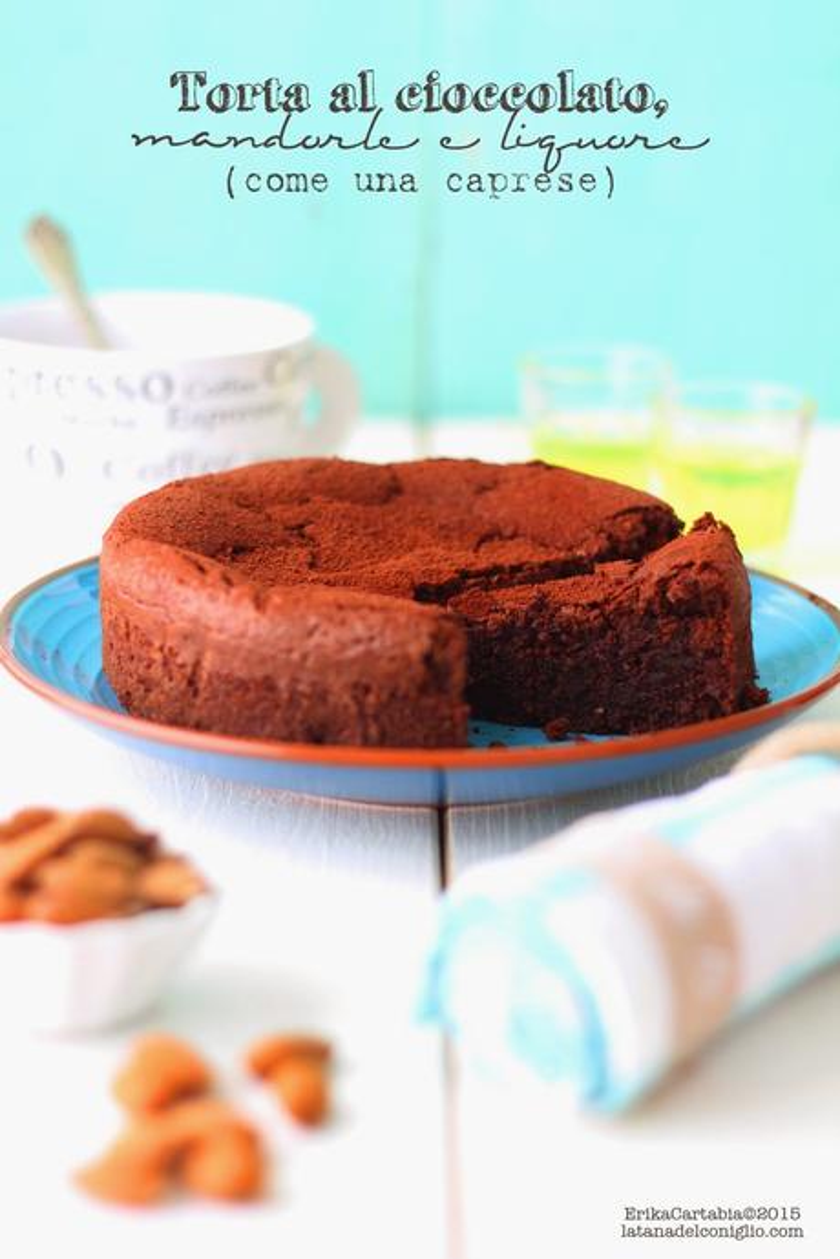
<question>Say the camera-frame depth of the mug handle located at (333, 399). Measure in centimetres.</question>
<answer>87.1</answer>
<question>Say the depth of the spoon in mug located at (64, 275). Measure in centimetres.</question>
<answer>83.2</answer>
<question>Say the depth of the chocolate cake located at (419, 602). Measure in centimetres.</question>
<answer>67.7</answer>
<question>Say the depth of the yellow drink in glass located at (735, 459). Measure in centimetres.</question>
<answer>81.9</answer>
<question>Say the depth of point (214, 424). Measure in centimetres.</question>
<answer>79.8</answer>
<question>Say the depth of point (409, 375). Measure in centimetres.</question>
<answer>111.1</answer>
